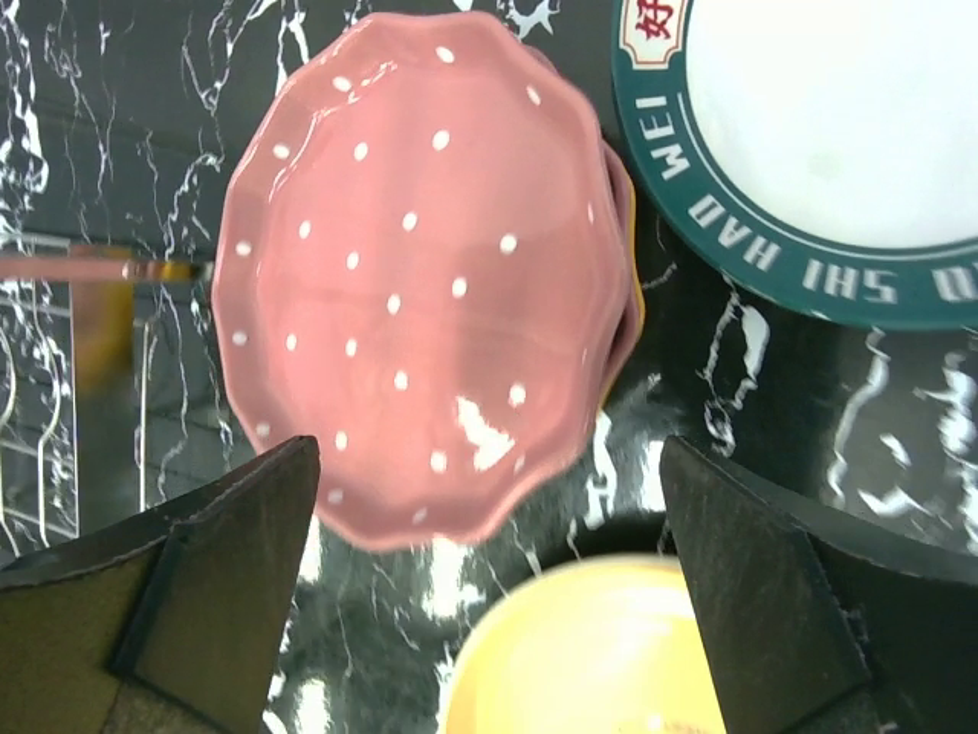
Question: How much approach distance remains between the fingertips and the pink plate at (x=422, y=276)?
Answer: 9.4cm or so.

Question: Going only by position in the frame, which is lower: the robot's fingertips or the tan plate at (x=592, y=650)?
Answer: The tan plate at (x=592, y=650) is lower in the frame.

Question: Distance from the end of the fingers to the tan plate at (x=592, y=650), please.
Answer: The gap is 14.9cm.

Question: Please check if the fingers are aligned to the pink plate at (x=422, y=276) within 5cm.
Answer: yes

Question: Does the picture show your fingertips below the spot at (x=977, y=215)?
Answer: Yes.

